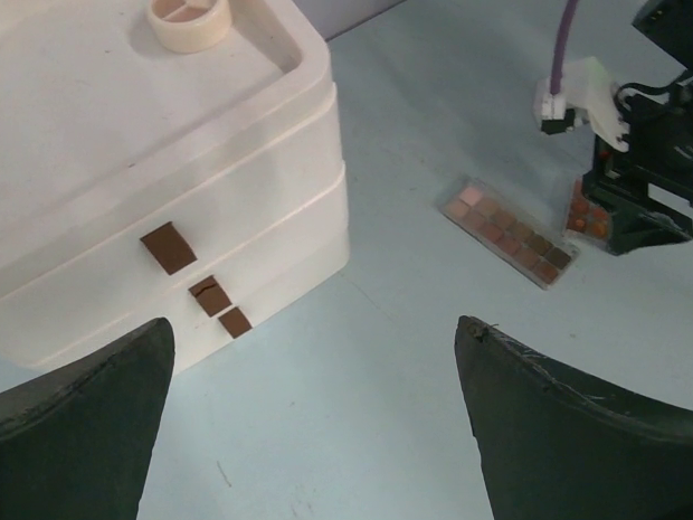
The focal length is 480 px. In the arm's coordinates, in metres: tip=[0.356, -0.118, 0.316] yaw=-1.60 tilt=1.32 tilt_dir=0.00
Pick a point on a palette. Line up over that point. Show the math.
Palette: pixel (485, 215)
Going straight down, the gripper lands at: (356, 434)
Offset right in the image ~ 0.140 m
Offset up in the image ~ 0.209 m
Image right, in the arm's axes = (cos(yaw), sin(yaw)) = (cos(-1.60), sin(-1.60)) = (-0.029, -1.000)
Image up, in the arm's axes = (-sin(yaw), cos(yaw)) = (1.000, -0.029)
Move = offset right * image right + offset up * image up = 0.140 * (-0.029, -1.000) + 0.209 * (1.000, -0.029) = (0.205, -0.146) m
Goal = tip + move = (0.356, -0.118) + (0.205, -0.146) = (0.561, -0.264) m
Distance to move = sqrt(0.205**2 + (-0.146)**2) = 0.252 m
Already lined up (within 0.02 m)? 0.252 >= 0.02, so no
